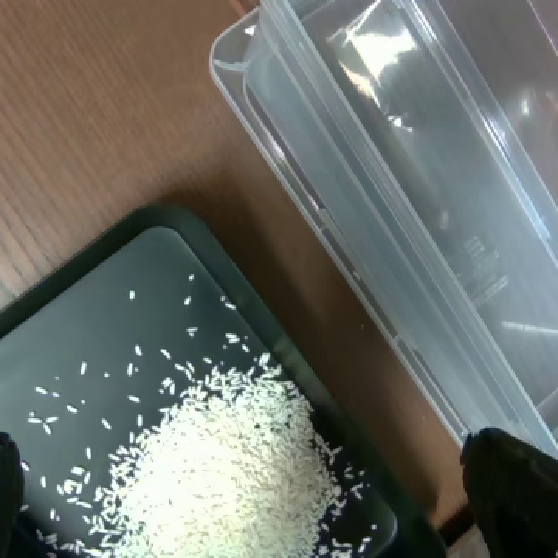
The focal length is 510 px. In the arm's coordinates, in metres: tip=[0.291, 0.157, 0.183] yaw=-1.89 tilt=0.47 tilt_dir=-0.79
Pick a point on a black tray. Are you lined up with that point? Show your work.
Black tray: at (158, 258)
Where the gripper would land: (159, 327)
Gap right in the image ≈ 0.000 m
Gap up in the image ≈ 0.038 m
Image right, in the arm's axes = (cos(yaw), sin(yaw)) = (cos(-1.89), sin(-1.89)) = (-0.314, -0.949)
Image up, in the arm's axes = (-sin(yaw), cos(yaw)) = (0.949, -0.314)
Move = gap right * image right + gap up * image up = 0.000 * (-0.314, -0.949) + 0.038 * (0.949, -0.314) = (0.036, -0.012) m
Target = tip + move = (0.291, 0.157) + (0.036, -0.012) = (0.327, 0.145) m
Distance to move = sqrt(0.036^2 + (-0.012)^2) = 0.038 m
Lined up (within 0.02 m)? 0.038 >= 0.02, so no
